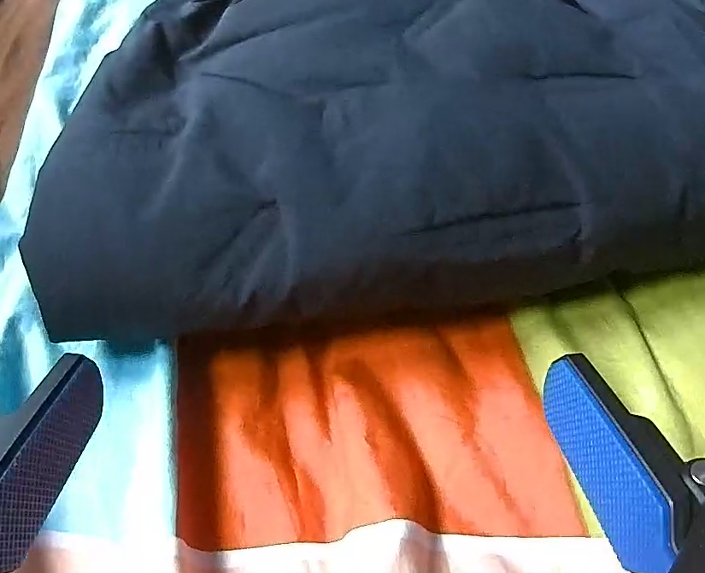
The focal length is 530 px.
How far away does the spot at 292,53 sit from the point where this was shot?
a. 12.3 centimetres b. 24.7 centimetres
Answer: b
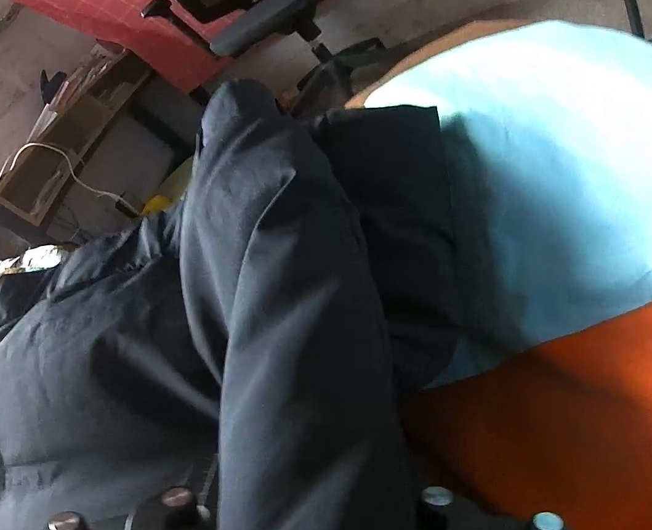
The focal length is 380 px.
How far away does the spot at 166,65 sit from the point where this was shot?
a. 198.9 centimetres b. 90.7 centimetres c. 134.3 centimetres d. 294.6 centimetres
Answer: c
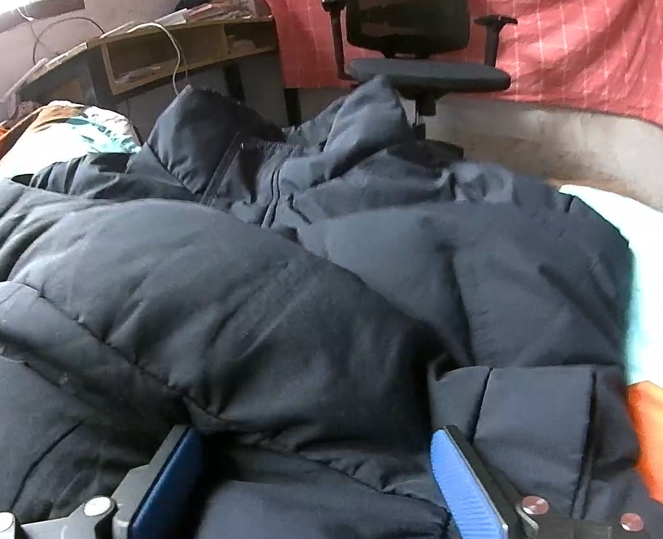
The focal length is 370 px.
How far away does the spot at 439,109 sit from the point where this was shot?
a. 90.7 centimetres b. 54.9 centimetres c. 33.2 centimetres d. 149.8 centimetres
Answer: d
